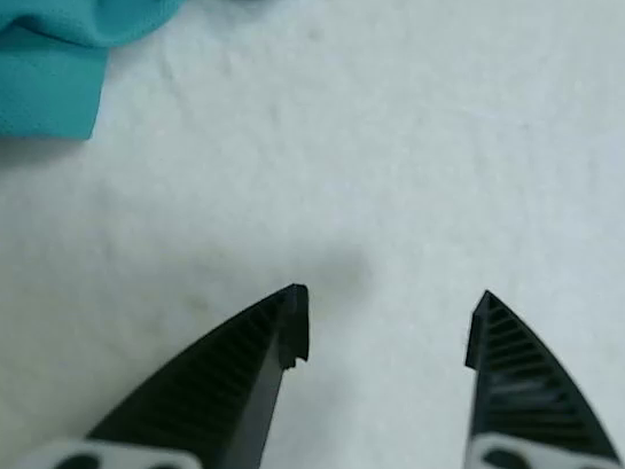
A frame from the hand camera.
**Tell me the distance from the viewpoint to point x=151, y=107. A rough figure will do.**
about 16 cm

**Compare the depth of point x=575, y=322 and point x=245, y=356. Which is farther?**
point x=575, y=322

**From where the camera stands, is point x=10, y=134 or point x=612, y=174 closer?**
point x=10, y=134

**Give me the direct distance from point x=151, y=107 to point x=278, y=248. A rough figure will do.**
about 6 cm

